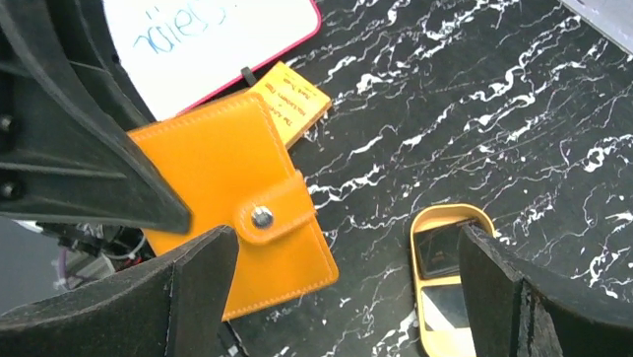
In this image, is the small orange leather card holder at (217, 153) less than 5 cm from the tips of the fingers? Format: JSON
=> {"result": false}
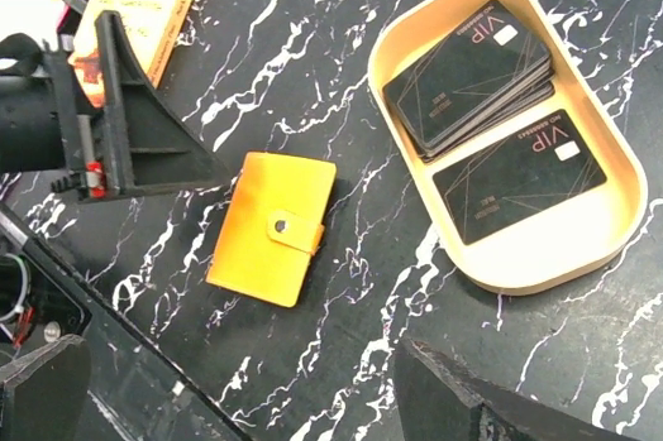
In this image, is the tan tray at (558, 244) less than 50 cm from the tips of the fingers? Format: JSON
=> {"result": true}
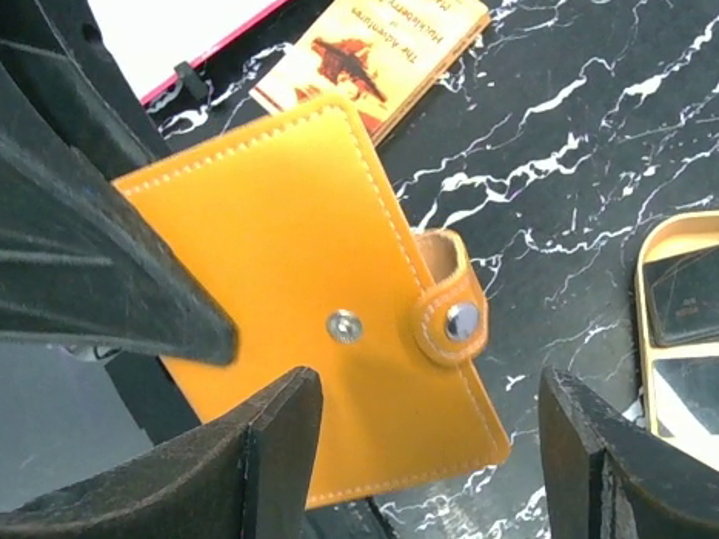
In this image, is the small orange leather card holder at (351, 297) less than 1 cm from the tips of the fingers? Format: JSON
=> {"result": false}
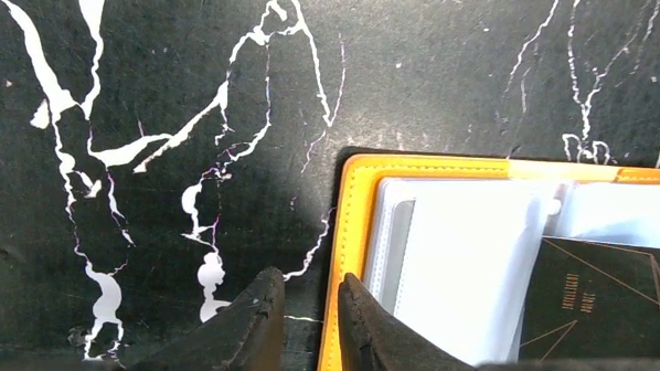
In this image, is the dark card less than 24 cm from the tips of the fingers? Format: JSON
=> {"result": true}
